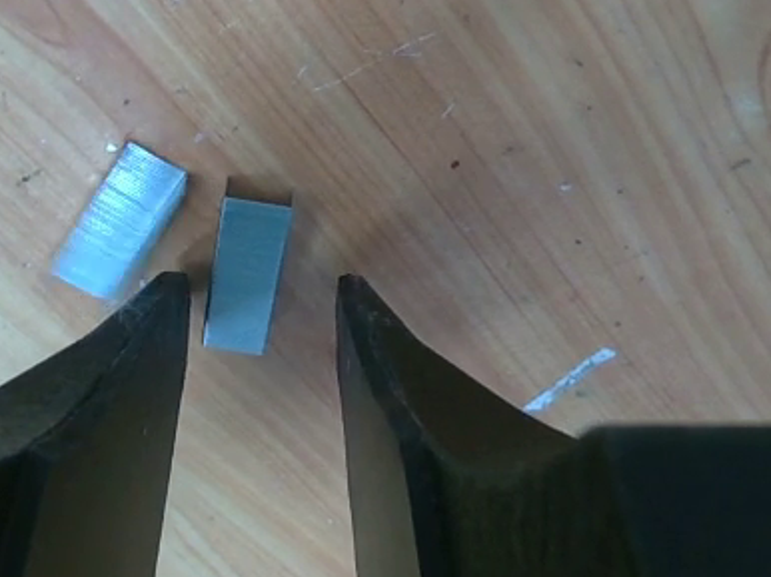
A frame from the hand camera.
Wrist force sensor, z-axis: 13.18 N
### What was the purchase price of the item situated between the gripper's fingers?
The photo cannot show that.

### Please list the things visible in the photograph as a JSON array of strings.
["two small silver-grey blocks resembling staple strips", "two dark gripper fingers", "wood-grain surface"]

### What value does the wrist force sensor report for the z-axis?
13.18 N

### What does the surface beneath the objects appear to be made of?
Wood

